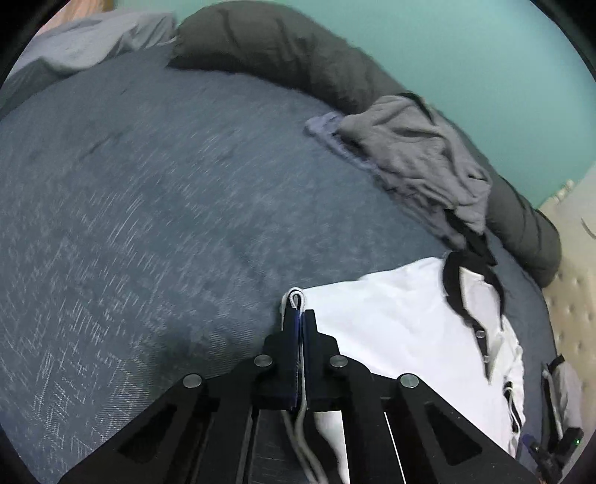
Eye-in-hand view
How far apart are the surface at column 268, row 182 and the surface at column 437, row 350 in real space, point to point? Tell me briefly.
Close to 249 mm.
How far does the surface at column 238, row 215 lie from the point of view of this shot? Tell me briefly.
184 mm.
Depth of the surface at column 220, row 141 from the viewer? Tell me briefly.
223 mm, roughly.
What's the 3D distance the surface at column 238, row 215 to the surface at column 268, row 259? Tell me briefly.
Estimated: 46 mm.
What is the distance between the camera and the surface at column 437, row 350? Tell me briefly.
About 193 mm from the camera.
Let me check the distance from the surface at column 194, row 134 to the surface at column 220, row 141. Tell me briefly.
31 mm
